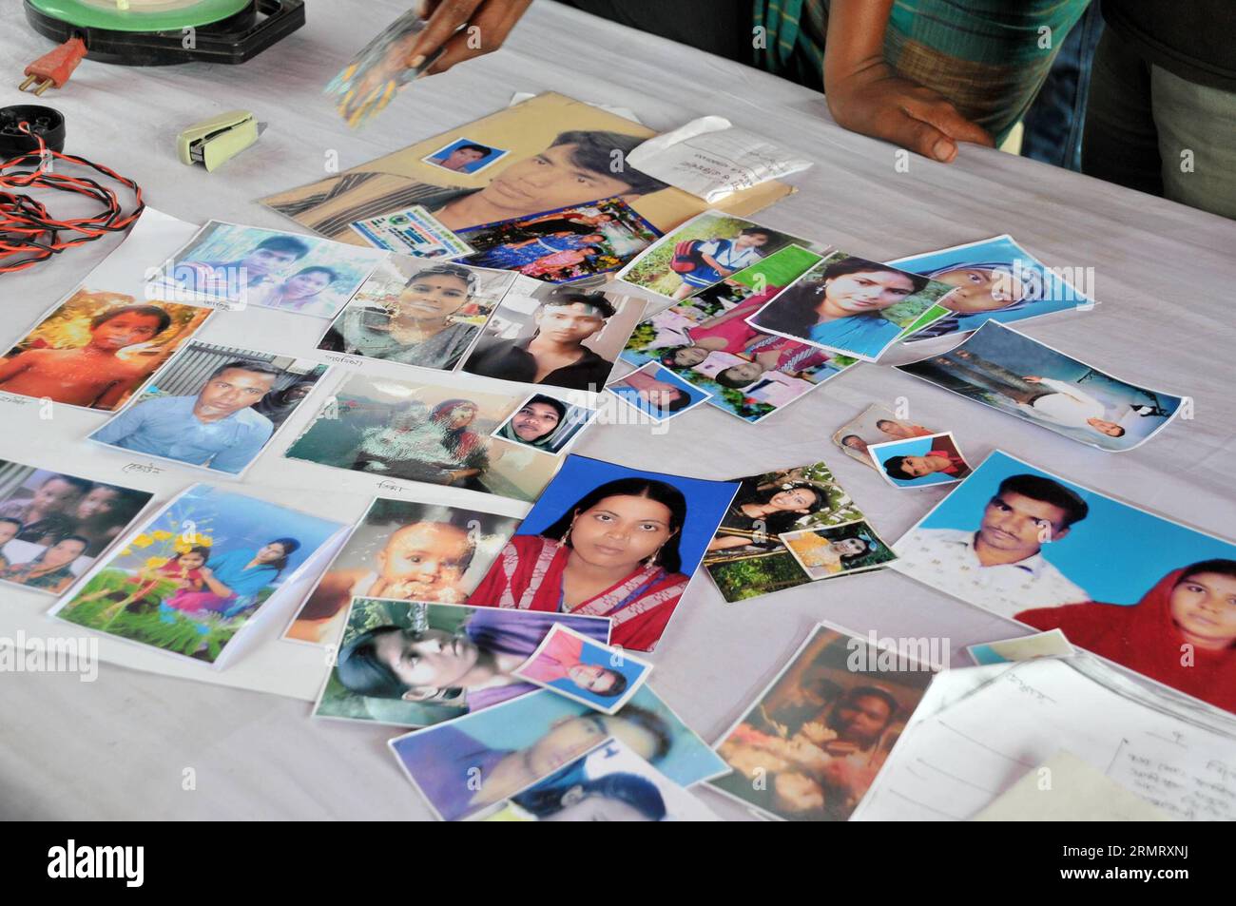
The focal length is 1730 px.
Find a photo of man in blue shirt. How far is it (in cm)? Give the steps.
Position in the image: (202, 420)
Endpoints: (100, 443), (280, 374)
Span in pixels = sqrt((280 - 100)^2 + (443 - 374)^2) = 193 px
True span ≈ 9.1 cm
Distance = focal length * true span / span in pixels = 1730 * 9.1 / 193 = 81.6 cm
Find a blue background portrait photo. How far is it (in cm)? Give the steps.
Position in the image: (605, 472)
Endpoints: (545, 490), (724, 511)
Span in pixels = sqrt((724 - 545)^2 + (511 - 490)^2) = 180 px
True span ≈ 8.2 cm
Distance = focal length * true span / span in pixels = 1730 * 8.2 / 180 = 78.8 cm
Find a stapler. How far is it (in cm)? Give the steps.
Position in the image: (218, 139)
Endpoints: (177, 153), (263, 123)
Span in pixels = sqrt((263 - 177)^2 + (153 - 123)^2) = 91 px
True span ≈ 5.4 cm
Distance = focal length * true span / span in pixels = 1730 * 5.4 / 91 = 102.7 cm
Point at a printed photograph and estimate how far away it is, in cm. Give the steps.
Position in the image: (542, 748)
Endpoints: (400, 762), (695, 733)
Span in pixels = sqrt((695 - 400)^2 + (762 - 733)^2) = 296 px
True span ≈ 11.6 cm
Distance = focal length * true span / span in pixels = 1730 * 11.6 / 296 = 67.8 cm
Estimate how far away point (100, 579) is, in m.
0.736
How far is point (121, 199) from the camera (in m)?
0.985
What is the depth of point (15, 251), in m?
0.930
